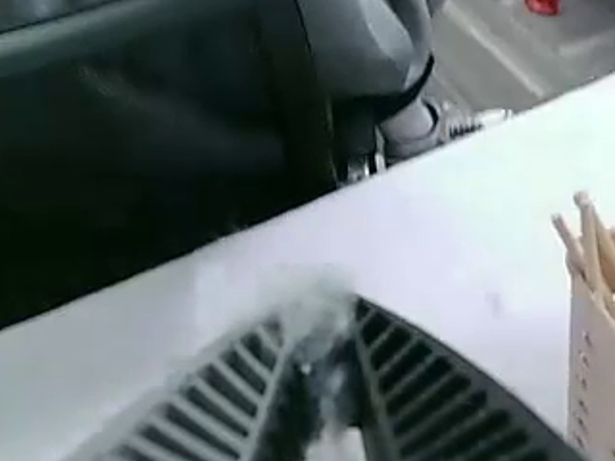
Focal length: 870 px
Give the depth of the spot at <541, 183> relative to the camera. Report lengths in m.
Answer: About 0.589 meters.
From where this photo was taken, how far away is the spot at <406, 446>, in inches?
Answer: About 4.0 inches.
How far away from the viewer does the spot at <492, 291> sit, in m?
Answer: About 0.535 meters.
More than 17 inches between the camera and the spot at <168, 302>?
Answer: Yes.
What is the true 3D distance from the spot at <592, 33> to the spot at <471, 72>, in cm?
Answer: About 29.8 centimeters.
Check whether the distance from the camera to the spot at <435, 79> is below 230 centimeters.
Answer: Yes.
